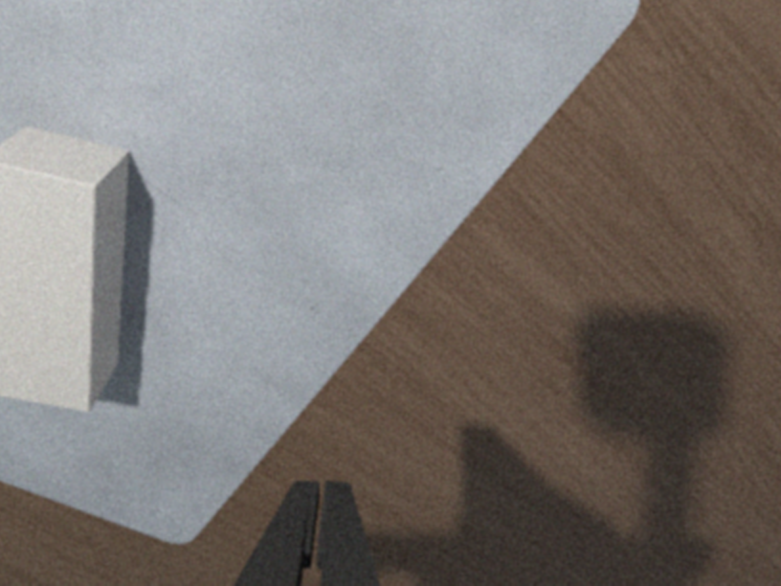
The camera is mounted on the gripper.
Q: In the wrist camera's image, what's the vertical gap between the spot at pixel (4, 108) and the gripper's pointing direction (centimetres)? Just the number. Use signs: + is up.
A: 3.1
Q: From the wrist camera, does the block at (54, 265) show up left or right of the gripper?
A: left
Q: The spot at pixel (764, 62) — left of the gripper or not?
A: No.
